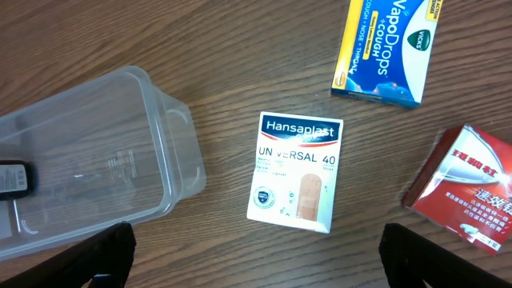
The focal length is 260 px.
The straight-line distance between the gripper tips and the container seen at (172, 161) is 14 centimeters.
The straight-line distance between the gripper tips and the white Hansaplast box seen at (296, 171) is 16 centimeters.
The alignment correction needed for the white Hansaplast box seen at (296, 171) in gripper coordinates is 4 centimeters to the right and 6 centimeters down.
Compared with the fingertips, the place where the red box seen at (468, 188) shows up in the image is higher.
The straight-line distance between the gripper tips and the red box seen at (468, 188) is 22 centimeters.
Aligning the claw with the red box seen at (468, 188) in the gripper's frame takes 18 centimeters to the right and 5 centimeters down.
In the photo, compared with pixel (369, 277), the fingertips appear higher.
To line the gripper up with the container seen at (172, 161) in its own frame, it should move 7 centimeters to the left and 3 centimeters down.
